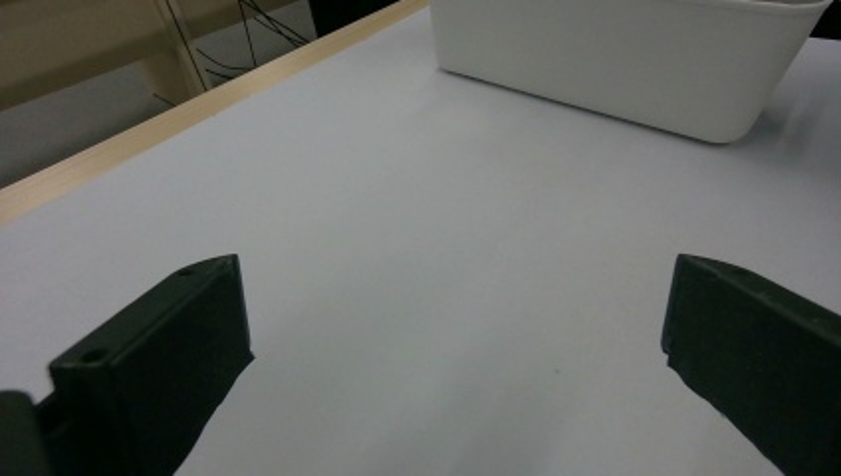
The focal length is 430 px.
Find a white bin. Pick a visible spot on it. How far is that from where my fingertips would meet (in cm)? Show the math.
Where the fingertips would meet: at (457, 266), depth ≈ 11.4 cm
White bin: at (673, 64), depth ≈ 28.7 cm
Forward = object depth - fingertip depth = 28.7 - 11.4 = 17.3 cm
Right of the fingertips ≈ 16.0 cm
Down from the fingertips ≈ -12.4 cm
Straight-line distance = sqrt(forward^2 + right^2 + down^2) = sqrt(17.3^2 + 16.0^2 + (-12.4)^2) = 26.6 cm
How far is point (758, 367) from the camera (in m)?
0.073
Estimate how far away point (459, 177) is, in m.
0.305
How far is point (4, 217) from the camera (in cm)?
33.1
